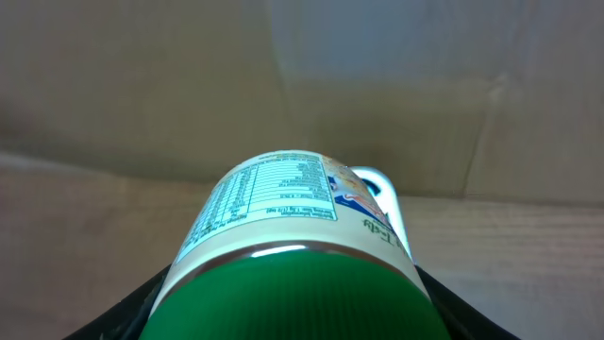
the jar at pixel 282,204 distance from viewpoint ... 77 mm.
depth reading for the green lid at pixel 293,293 ... 56 mm.
far object the spot at pixel 350,118 vs the spot at pixel 84,234 ... The spot at pixel 84,234.
distance from camera to the spot at pixel 121,69 ... 259 mm.
the spot at pixel 343,261 vs the spot at pixel 184,46 farther ... The spot at pixel 184,46.
dist the jar at pixel 282,204 to the green lid at pixel 293,293 ... 26 mm.
line length the spot at pixel 82,282 to the spot at pixel 184,46 ... 254 mm.
depth to the spot at pixel 82,282 ... 302 mm.
